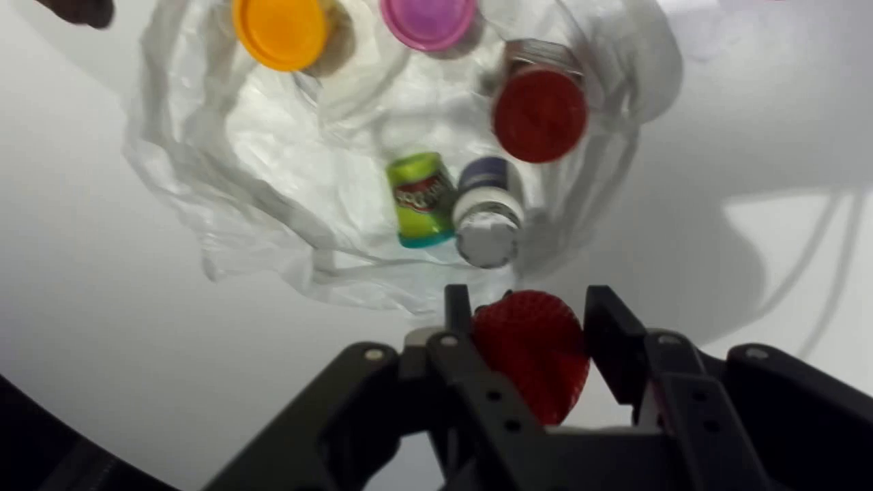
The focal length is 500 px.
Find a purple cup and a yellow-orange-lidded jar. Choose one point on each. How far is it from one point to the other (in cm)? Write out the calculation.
Purple cup: pixel (428, 22), depth ≈ 26.8 cm
Yellow-orange-lidded jar: pixel (283, 26), depth ≈ 27.7 cm
Offset in the image plane ≈ 8.1 cm
Depth offset = 27.7 - 26.8 = 0.9 cm
Straight-line distance = √(offset in the image plane² + depth offset²) = √(8.1² + 0.9²) = 8.1 cm
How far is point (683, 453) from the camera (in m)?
0.081
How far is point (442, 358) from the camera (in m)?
0.118
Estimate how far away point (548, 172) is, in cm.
33.8
